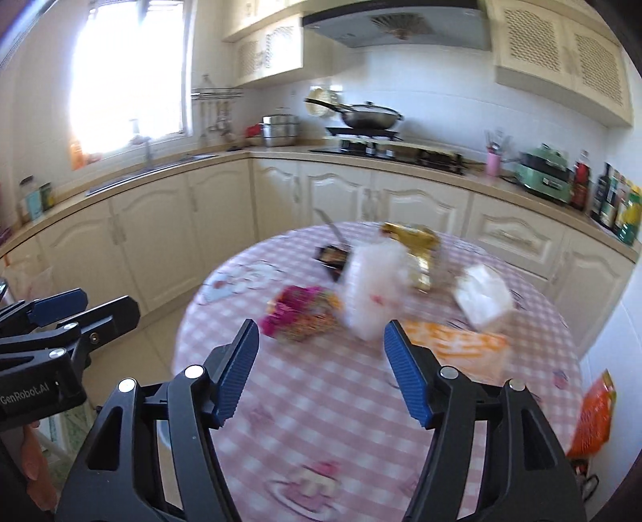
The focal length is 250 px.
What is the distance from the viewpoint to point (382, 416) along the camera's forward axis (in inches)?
6.89

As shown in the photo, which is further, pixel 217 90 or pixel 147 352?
pixel 217 90

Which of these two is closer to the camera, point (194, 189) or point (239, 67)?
point (194, 189)

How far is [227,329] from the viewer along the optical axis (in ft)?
0.872

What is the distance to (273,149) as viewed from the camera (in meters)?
1.392

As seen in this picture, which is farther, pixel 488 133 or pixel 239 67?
pixel 239 67

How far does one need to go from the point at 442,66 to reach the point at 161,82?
76.13 inches

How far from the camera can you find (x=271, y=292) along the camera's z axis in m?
0.328

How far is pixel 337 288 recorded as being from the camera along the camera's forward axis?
1.109 ft

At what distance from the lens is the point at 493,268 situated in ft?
1.230

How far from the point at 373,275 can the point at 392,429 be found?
5.91 inches

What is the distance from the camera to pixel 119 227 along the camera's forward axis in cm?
86.8

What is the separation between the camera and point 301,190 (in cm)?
123.3

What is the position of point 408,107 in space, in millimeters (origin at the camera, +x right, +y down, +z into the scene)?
(517, -906, 1194)

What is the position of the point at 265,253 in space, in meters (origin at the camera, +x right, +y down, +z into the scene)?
(-0.096, -0.013, 0.423)

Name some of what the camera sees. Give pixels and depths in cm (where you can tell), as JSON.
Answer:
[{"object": "pink wrapper", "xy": [301, 313], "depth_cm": 25.4}, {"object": "orange bag", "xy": [594, 418]}, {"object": "plastic bag", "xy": [373, 289], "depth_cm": 24.5}]

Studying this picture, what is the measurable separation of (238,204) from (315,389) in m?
1.390

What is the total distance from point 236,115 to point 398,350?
84.20 inches
